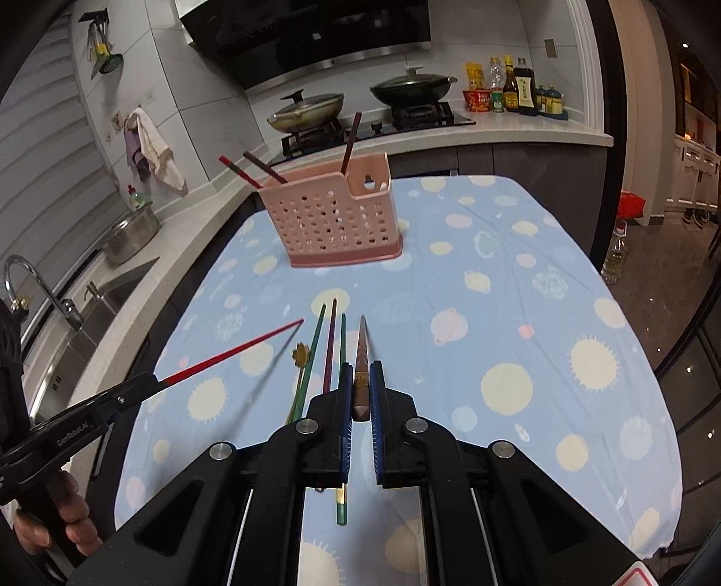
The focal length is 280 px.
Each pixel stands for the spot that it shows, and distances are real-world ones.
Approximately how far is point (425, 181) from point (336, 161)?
24.9 cm

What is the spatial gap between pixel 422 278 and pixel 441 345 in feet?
0.359

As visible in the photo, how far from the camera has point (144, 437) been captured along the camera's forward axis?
10.52 inches

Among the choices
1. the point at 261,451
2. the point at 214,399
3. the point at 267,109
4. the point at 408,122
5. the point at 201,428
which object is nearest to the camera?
the point at 261,451

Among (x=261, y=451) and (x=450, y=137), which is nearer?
(x=261, y=451)

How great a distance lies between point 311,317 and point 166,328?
348 mm

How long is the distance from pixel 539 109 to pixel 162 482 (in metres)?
1.542

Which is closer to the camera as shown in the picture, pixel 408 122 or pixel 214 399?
pixel 214 399

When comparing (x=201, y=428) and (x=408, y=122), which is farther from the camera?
(x=408, y=122)

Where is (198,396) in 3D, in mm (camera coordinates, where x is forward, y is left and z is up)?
(302, 212, -121)

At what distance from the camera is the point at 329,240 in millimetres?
402

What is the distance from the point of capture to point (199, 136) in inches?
28.83

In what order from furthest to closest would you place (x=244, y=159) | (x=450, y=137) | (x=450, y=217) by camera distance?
(x=244, y=159), (x=450, y=137), (x=450, y=217)

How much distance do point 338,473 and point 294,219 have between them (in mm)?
373

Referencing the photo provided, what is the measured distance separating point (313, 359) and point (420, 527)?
210 millimetres

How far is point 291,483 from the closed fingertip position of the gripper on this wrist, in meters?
0.077

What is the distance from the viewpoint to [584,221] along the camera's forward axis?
82.7 centimetres

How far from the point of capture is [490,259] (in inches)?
13.95

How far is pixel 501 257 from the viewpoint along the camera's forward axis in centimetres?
35.3

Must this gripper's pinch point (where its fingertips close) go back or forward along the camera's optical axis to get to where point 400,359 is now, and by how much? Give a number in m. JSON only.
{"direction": "forward", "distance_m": 0.154}

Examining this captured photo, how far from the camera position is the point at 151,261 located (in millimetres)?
570

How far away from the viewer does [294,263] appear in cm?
45.5

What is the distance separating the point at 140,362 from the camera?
37.6cm

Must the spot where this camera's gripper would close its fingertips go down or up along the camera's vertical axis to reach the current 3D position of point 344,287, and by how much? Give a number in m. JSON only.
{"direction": "up", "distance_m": 0.058}

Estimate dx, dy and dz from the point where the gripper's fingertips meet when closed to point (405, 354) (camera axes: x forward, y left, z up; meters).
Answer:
(0.156, -0.044, -0.017)

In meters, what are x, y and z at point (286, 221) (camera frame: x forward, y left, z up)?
(0.391, 0.112, 0.121)

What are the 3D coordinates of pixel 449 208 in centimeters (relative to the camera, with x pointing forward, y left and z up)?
(47.3, -16.0, 17.2)
